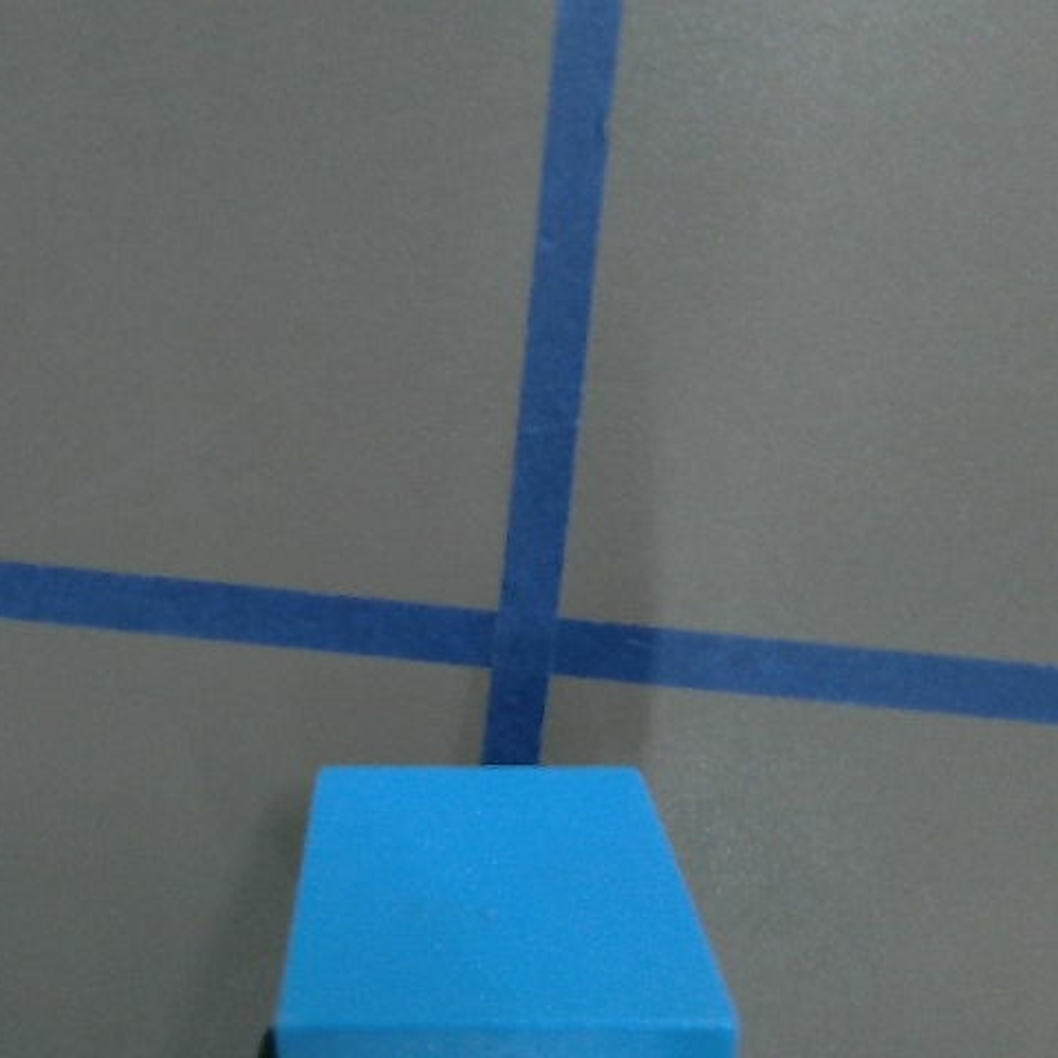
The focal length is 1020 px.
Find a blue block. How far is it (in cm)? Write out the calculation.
Position in the image: (492, 913)
Endpoints: (296, 912), (695, 912)
Span in pixels = 695 − 296 = 399 px
Real span ≈ 4.6 cm
Depth = focal length × real span ÷ span in pixels = 1020 × 4.6 ÷ 399 = 11.8 cm
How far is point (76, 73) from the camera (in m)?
0.16
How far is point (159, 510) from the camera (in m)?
0.17
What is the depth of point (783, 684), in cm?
17.1
